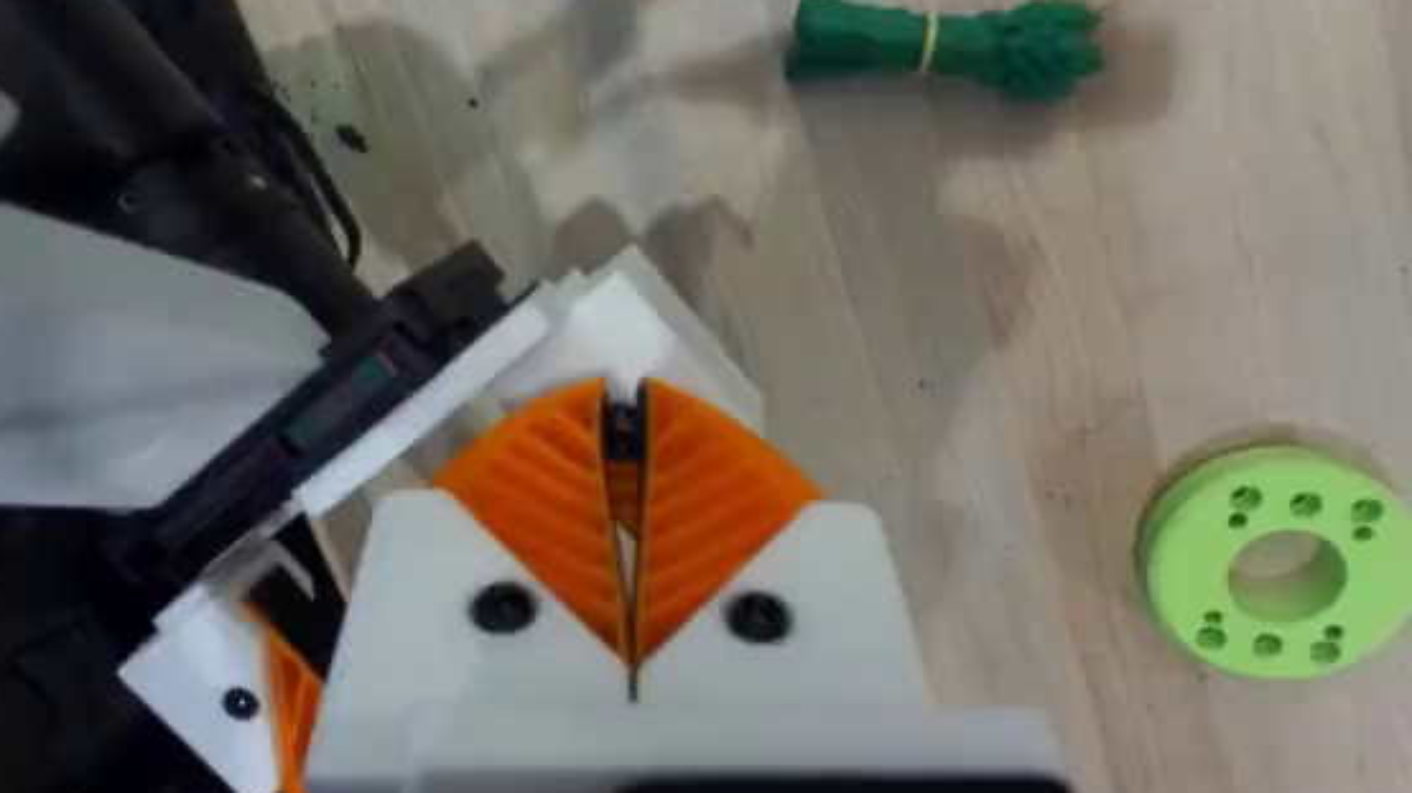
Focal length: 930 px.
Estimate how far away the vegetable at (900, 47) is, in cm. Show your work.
True size ≈ 10.0 cm
Endpoints: (788, 46), (1102, 50)
Apparent size = √((1102 - 788)² + (50 - 46)²) = 314 px
Distance = focal length · true size / apparent size = 930 · 10.0 / 314 = 29.6 cm
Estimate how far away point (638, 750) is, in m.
0.10
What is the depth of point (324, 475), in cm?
20.2
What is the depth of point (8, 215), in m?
0.15
